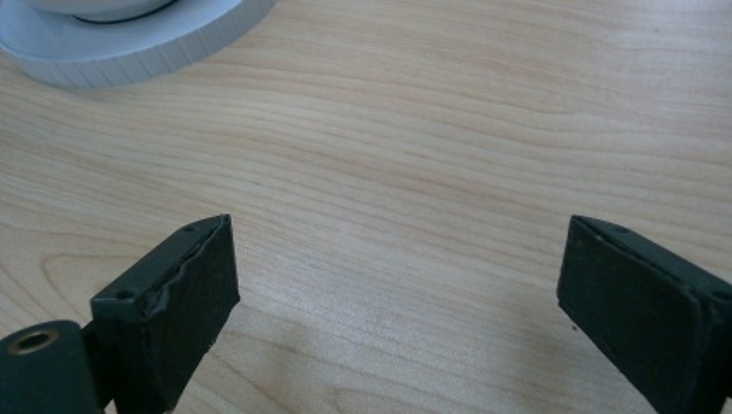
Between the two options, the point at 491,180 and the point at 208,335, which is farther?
the point at 491,180

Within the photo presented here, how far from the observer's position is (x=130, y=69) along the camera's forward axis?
182 millimetres

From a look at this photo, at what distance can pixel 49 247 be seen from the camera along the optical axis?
13.9cm

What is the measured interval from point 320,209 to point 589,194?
0.10m

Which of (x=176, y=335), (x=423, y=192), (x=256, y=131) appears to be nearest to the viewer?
(x=176, y=335)

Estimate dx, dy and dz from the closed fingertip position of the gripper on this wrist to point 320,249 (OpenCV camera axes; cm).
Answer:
(-2.4, 0.8, 1.7)

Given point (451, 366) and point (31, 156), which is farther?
point (31, 156)

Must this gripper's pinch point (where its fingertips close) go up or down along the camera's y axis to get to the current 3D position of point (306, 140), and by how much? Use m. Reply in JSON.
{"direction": "up", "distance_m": 0.034}

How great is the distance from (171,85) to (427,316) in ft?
0.53

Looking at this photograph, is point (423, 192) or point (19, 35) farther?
point (19, 35)

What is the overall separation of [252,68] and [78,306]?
0.12 metres

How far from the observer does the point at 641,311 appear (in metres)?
0.07

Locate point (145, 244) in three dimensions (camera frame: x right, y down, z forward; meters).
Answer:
(-0.080, 0.014, 0.136)

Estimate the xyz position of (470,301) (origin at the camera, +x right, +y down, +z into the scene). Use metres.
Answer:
(0.032, 0.029, 0.115)

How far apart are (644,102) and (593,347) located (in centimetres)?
10.6

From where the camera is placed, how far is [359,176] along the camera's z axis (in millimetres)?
144

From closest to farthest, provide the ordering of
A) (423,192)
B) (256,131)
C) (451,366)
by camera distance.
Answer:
(451,366)
(423,192)
(256,131)

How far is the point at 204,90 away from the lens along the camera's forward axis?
179 mm

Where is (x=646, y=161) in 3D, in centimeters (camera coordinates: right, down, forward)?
(10.3, -1.7, 13.6)

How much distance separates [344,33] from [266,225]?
0.377ft

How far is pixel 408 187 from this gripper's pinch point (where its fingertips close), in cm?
3.1

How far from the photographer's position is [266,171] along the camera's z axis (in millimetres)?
149

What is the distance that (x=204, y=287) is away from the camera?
0.07 metres

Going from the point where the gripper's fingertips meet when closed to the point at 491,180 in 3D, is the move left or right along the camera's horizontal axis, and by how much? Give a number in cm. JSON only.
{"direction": "right", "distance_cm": 3.7}

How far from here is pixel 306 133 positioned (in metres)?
0.16

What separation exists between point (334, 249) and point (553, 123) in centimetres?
10.0

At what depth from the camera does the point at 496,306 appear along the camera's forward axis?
114mm
